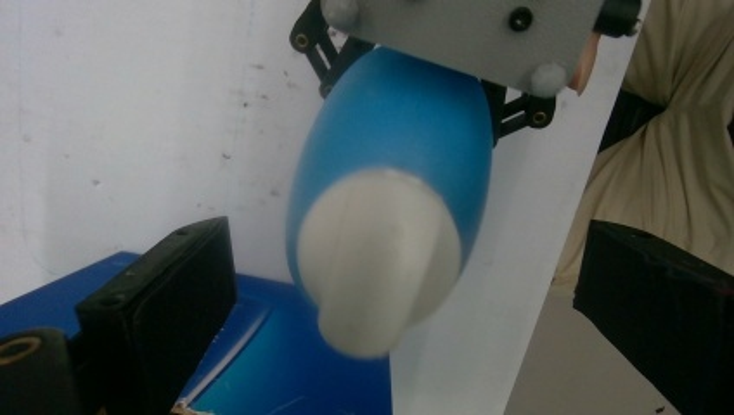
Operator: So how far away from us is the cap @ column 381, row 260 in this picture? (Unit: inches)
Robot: 3.2 in.
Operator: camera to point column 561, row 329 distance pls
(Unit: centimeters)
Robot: 100.2 cm.
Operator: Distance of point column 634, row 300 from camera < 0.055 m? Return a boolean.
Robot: False
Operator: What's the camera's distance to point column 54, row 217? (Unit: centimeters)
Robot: 33.0 cm.
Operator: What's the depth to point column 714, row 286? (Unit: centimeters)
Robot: 6.1 cm.
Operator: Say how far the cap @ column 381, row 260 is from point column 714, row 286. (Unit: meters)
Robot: 0.057 m.
